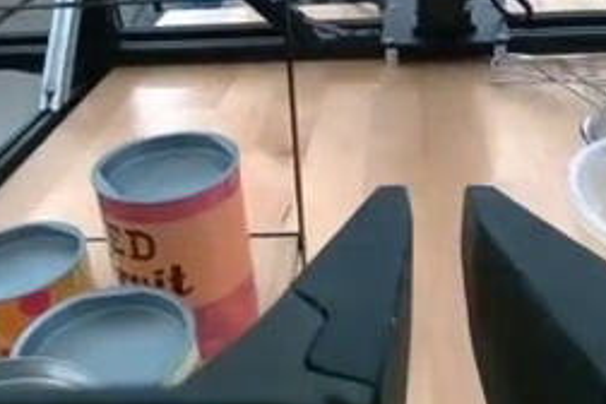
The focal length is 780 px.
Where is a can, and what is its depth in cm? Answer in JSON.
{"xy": [164, 179], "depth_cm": 34.3}
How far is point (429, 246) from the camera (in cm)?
49.6
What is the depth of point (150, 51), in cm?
82.7
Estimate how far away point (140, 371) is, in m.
0.27
